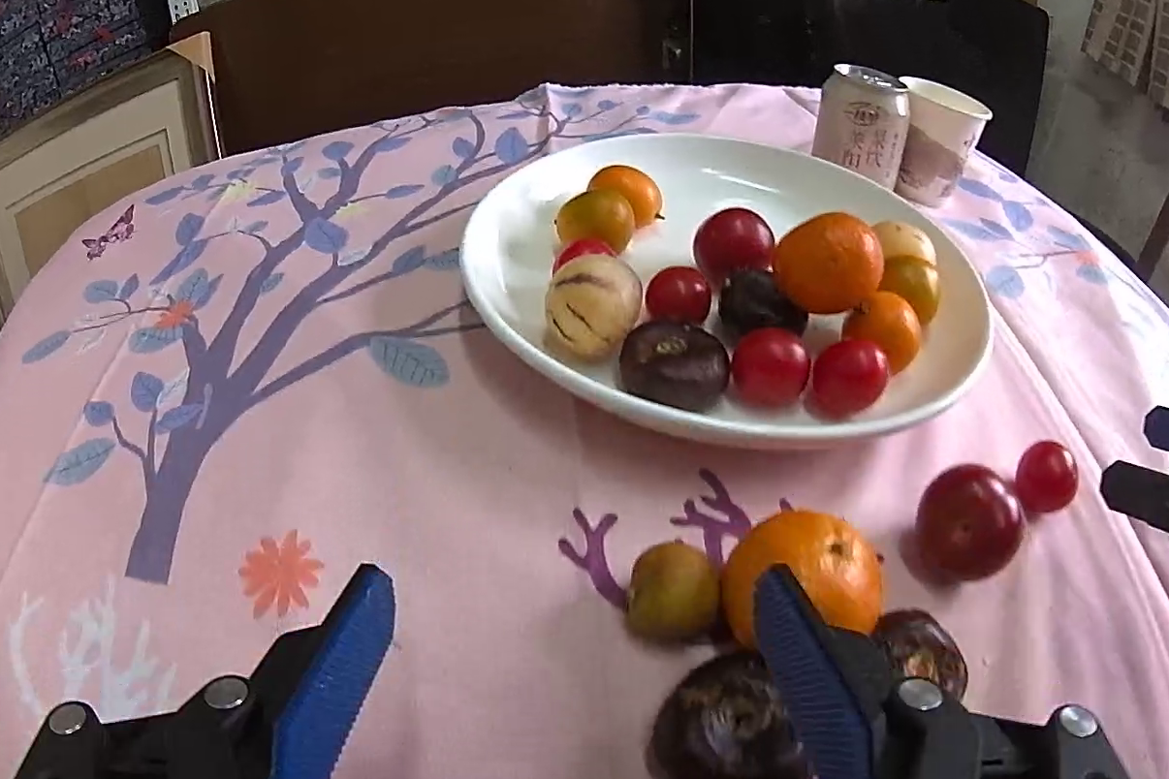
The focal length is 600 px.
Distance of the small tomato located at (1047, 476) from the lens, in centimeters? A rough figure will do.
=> Approximately 18 cm.
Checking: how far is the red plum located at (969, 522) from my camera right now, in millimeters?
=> Approximately 160 mm.
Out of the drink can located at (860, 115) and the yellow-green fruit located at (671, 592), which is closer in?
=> The yellow-green fruit.
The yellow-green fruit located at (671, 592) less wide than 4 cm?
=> Yep.
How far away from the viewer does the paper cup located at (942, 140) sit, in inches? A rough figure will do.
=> Approximately 13 in.
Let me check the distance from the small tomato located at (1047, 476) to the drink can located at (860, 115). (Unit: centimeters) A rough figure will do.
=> Approximately 26 cm.
